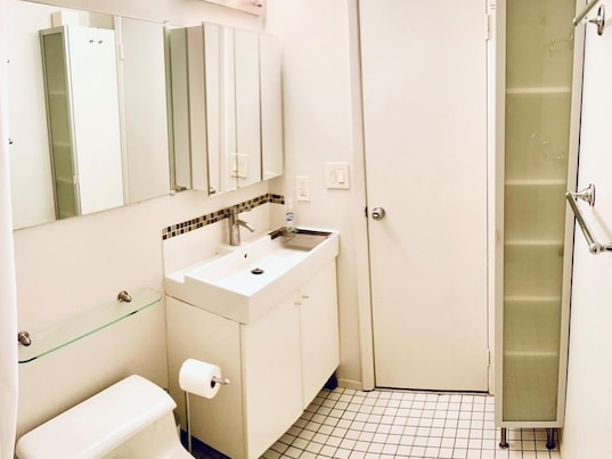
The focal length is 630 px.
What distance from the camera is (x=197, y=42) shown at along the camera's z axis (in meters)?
2.39

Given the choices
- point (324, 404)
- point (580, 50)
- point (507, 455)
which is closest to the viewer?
point (580, 50)

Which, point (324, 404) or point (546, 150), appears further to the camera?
point (324, 404)

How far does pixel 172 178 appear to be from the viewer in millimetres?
2443

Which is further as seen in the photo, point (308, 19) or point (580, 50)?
point (308, 19)

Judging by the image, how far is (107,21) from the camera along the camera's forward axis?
209 centimetres

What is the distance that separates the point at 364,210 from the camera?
9.75ft

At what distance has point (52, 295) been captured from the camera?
2014mm

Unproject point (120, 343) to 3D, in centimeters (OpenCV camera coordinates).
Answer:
(-67, 41, 230)

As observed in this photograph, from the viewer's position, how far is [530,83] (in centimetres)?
224

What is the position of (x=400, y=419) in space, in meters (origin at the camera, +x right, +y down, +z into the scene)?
(0.44, 0.88, 2.88)

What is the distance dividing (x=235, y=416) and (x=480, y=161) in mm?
1506

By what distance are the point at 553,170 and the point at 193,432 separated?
68.8 inches

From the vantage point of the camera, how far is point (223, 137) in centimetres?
257

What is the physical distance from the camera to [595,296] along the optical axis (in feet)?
6.09

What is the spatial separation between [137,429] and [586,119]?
1746mm

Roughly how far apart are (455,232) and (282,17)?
128 centimetres

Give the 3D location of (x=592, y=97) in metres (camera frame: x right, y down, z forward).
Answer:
(0.89, -0.41, 1.94)

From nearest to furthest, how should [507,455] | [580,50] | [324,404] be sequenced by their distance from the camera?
[580,50] → [507,455] → [324,404]

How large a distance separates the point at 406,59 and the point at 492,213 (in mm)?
786

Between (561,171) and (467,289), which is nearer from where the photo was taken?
(561,171)

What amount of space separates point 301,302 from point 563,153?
1.19 m

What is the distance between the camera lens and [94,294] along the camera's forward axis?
216 centimetres
